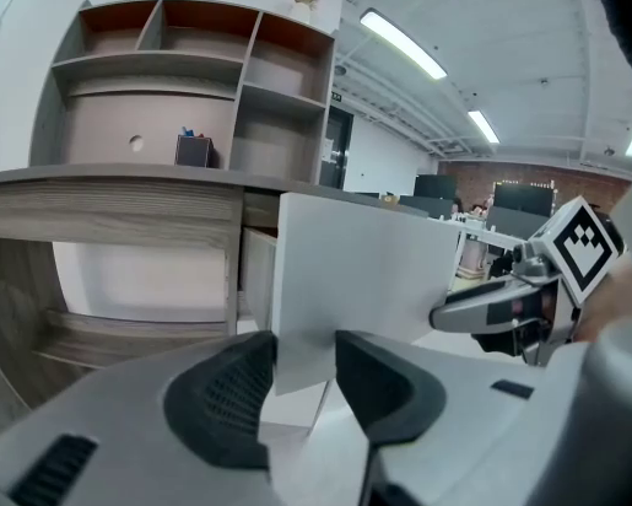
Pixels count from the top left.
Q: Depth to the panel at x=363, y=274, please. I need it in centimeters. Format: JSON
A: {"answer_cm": 10.0}
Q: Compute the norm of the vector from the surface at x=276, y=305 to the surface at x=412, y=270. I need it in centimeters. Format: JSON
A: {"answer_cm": 9.1}
